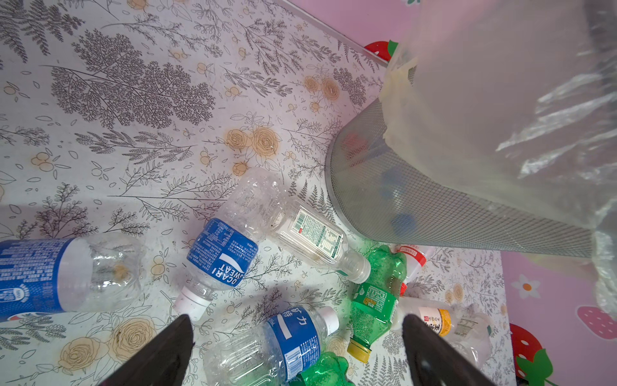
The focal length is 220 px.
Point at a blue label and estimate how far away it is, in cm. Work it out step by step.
Pixel: (223, 252)
Opposite edges: (199, 236), (247, 268)
Size in pixels = √((247 - 199)² + (268 - 236)²) = 58 px
True size ≈ 5.8 cm
Depth = focal length · true size / size in pixels = 220 · 5.8 / 58 = 22.0 cm
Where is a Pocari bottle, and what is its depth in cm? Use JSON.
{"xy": [58, 275], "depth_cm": 16.1}
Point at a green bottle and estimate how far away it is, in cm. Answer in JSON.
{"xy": [376, 296], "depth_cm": 31.6}
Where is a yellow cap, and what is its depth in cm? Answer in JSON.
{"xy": [361, 353], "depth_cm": 30.4}
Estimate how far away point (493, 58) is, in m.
0.130
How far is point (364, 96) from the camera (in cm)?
44.0
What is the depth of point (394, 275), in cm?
33.4
